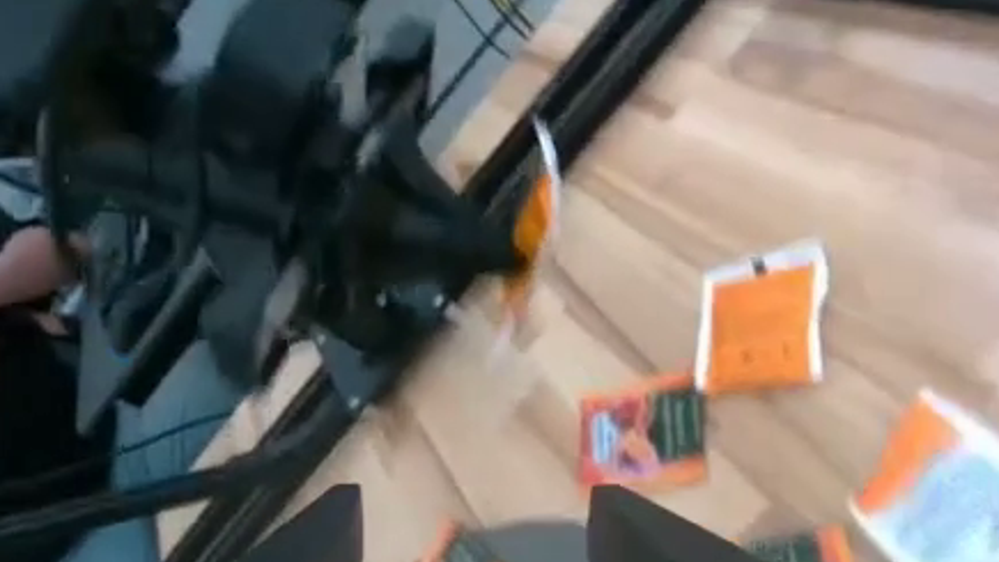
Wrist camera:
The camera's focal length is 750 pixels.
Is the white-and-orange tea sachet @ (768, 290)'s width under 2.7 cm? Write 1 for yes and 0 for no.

0

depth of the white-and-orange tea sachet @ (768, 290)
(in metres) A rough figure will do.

Around 0.40 m.

